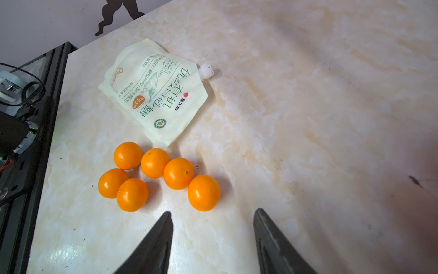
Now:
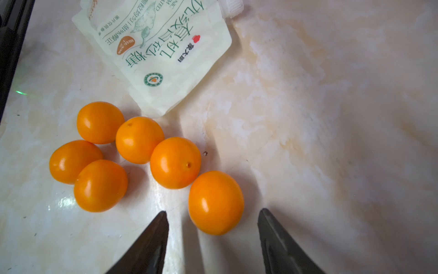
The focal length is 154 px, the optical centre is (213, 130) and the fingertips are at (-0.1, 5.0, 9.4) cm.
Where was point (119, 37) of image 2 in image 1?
[133, 96]
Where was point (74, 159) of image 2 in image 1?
[114, 180]
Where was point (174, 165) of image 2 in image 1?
[178, 174]
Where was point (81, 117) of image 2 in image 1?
[117, 152]
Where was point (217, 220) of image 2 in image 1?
[205, 201]
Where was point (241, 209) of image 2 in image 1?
[218, 193]
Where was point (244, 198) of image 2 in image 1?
[220, 188]
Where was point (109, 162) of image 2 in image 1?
[137, 179]
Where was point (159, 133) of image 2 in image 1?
[167, 157]
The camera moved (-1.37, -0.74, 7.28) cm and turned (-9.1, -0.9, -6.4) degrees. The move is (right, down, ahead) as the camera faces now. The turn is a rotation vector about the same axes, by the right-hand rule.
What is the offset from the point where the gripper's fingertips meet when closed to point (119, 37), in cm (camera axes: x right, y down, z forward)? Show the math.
In image 1: (133, 96)
Lens distortion: small
Corrected for the turn = (133, 96) rotated by (9.1, 0.9, 6.4) degrees = (138, 60)
Disparity in y = 60 - 37 = 23 px
Pixels from centre = 60 - 130 = -70 px
Depth = (focal length * move down - pixels from centre * move ahead) / disparity = (154 * (-0.74) - (-70) * 7.28) / 23 = (-113.96 - (-509.6)) / 23 = 395.64 / 23 = 17.2 cm
Right of the camera ≈ -10.5 cm
Down from the camera ≈ -9.7 cm
Offset = (right, down, depth) - fingertips = (-10.5, -9.7, 17.2) - (-0.1, 5.0, 9.4) = (-10.4, -14.7, 7.8) cm
If I closed now, would that point be between the fingertips? no
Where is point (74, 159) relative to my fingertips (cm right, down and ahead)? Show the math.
In image 1: (114, 180)
Lens distortion: small
Corrected for the turn = (114, 180) rotated by (9.1, 0.9, 6.4) degrees = (117, 143)
Disparity in x = 117 - 74 = 43 px
Pixels from centre = 117 - 213 = -96 px
Depth = (focal length * move right - pixels from centre * move ahead) / disparity = (154 * (-1.37) - (-96) * 7.28) / 43 = (-210.98 - (-698.88)) / 43 = 487.9 / 43 = 11.3 cm
Right of the camera = (x - centre x) * depth / focal length = (74 - 213) * 11.3 / 154 = -10.2 cm
Down from the camera = (y - centre y) * depth / focal length = (159 - 130) * 11.3 / 154 = 2.1 cm
Offset = (right, down, depth) - fingertips = (-10.2, 2.1, 11.3) - (-0.1, 5.0, 9.4) = (-10.1, -2.9, 1.9) cm
If I closed now, would that point be between the fingertips? no
